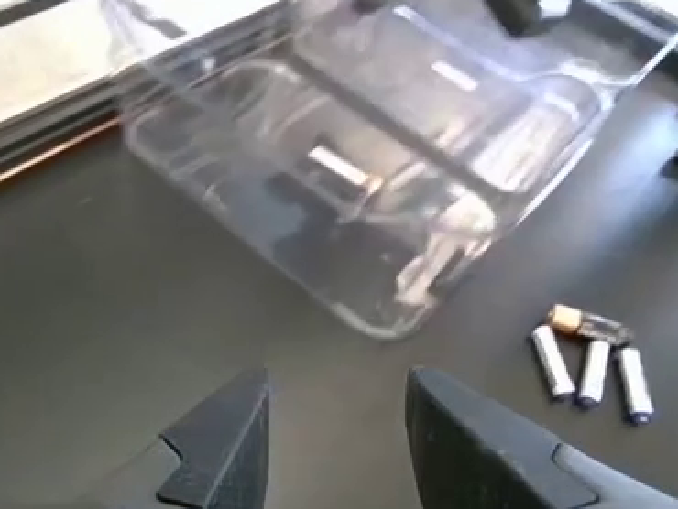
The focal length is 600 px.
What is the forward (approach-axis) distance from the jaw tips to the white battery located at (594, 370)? 20.6 cm.
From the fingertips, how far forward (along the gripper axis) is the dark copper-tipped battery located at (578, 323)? 22.7 cm.
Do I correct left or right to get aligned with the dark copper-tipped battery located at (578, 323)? Right.
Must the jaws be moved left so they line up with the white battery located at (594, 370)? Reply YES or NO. NO.
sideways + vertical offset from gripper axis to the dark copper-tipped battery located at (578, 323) Right: 16.3 cm / down: 8.1 cm.
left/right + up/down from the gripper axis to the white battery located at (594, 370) Right: 16.7 cm / down: 10.1 cm.
